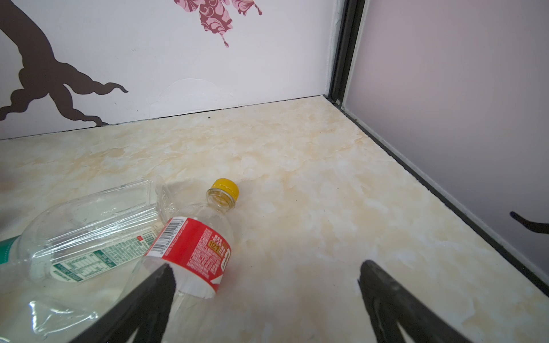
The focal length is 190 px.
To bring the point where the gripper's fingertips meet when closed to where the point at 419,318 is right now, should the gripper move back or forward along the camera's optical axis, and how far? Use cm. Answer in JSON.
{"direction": "back", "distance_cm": 3.4}

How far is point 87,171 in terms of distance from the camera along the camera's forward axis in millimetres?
290

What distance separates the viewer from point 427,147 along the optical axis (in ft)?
1.011

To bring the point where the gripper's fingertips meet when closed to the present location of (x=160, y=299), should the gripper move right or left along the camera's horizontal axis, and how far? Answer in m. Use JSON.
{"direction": "left", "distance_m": 0.045}

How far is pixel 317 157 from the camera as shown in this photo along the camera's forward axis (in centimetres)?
29.5

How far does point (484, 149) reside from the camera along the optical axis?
0.239 meters

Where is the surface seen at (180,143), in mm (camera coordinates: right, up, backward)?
(-151, 32, -337)

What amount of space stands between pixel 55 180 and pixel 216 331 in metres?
0.314

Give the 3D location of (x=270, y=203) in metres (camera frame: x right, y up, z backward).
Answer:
(0.005, -0.046, -0.235)

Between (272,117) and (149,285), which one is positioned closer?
(149,285)

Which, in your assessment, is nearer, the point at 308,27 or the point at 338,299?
the point at 338,299

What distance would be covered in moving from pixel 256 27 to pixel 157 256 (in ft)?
1.422

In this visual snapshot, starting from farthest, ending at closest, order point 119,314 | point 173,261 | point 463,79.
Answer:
point 463,79, point 173,261, point 119,314

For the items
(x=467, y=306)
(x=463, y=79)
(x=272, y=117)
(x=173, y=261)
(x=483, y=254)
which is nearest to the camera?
(x=173, y=261)

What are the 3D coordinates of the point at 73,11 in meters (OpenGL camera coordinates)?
(-0.332, 0.246, -0.330)

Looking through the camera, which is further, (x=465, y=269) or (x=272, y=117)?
(x=272, y=117)

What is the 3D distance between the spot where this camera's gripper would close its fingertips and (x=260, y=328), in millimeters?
88

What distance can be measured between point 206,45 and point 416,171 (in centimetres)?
46.3

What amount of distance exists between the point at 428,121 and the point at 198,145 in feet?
1.224

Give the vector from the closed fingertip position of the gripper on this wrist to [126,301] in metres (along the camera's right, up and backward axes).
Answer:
(-0.050, 0.003, 0.025)

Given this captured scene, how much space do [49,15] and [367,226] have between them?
1.900 ft

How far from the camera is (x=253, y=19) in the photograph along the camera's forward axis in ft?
1.310

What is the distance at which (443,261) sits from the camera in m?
0.179

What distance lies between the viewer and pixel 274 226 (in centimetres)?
21.2

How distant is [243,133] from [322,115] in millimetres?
165

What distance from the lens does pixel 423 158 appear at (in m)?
0.318

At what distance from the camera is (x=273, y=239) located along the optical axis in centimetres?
20.1
